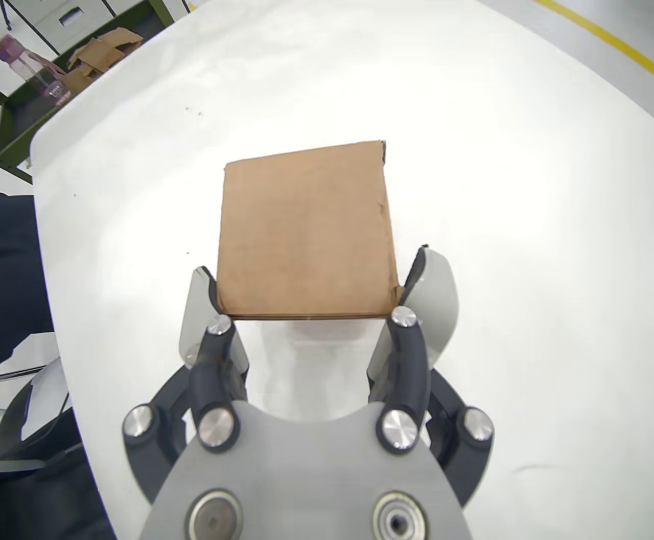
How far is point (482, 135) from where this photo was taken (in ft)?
0.68

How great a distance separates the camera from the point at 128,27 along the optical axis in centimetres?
71.6

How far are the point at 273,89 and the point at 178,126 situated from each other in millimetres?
121

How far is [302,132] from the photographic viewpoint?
0.803 feet

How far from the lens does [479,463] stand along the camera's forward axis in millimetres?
61

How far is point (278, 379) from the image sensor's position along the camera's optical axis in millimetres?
185

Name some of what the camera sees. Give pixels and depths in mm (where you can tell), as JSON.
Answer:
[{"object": "flattened brown carton", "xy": [306, 229]}, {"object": "table", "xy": [485, 153], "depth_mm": 202}]

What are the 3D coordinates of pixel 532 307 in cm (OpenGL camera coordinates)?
(15.5, -3.5, -16.4)

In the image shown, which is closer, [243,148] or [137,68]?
[243,148]

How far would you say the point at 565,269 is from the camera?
6.54 inches

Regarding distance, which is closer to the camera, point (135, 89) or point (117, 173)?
point (117, 173)

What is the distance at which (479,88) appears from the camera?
222mm

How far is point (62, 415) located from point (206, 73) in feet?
2.23

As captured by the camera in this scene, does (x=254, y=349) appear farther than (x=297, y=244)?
Yes

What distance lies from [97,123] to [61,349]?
29.4 cm

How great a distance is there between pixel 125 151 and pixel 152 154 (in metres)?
0.04

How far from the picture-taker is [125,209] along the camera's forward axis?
10.25 inches

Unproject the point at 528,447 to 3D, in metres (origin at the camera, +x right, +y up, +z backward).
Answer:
(0.138, -0.124, -0.141)
